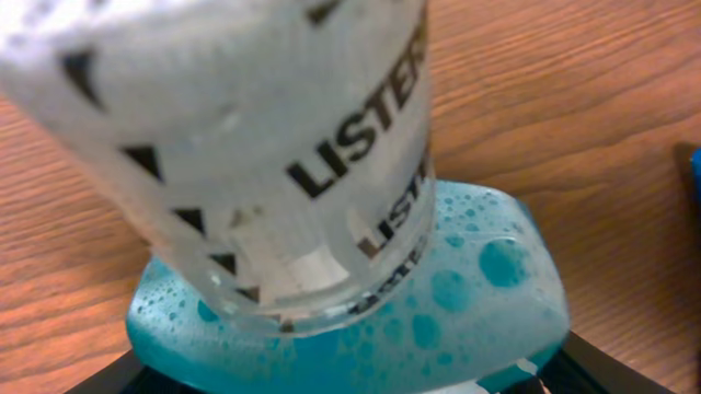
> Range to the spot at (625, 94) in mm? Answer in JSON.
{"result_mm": 219}
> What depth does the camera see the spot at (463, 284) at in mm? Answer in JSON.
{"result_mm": 60}
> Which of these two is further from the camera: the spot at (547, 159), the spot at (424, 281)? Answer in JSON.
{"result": "spot at (547, 159)"}
